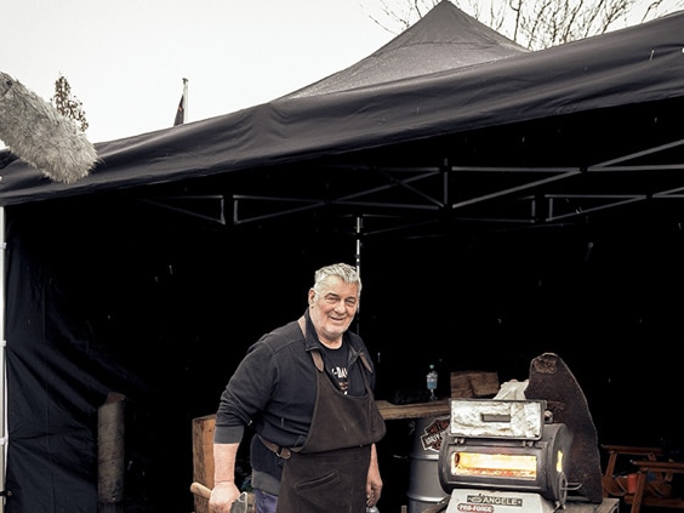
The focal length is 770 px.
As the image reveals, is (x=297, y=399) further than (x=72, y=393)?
No

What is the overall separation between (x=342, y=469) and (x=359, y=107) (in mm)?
1619

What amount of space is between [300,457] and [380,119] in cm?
152

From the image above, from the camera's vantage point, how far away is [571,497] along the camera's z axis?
138 inches

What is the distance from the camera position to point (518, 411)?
311cm

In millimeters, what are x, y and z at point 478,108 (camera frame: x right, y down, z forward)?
(566, -613, 3197)

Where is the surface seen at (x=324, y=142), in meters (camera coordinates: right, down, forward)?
(-0.08, -0.53, 3.58)

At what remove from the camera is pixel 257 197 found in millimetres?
5982

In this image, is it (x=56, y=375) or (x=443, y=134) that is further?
(x=56, y=375)

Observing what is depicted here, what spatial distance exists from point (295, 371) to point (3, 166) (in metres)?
1.92

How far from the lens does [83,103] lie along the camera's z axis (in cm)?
2561

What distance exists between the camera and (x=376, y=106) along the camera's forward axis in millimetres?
3458

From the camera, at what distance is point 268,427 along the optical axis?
11.1 feet

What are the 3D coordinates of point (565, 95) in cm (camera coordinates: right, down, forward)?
(86, -62, 296)

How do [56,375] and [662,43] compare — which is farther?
[56,375]

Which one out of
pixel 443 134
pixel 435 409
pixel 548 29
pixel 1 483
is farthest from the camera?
pixel 548 29

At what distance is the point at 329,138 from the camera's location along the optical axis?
3571mm

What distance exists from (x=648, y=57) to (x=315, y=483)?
7.09ft

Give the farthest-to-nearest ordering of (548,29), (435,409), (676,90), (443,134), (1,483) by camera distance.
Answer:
(548,29) > (435,409) > (1,483) > (443,134) > (676,90)

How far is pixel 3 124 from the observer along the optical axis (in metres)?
3.69

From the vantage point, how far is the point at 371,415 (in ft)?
11.7

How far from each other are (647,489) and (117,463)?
3872 mm

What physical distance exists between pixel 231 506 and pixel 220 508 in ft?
0.15
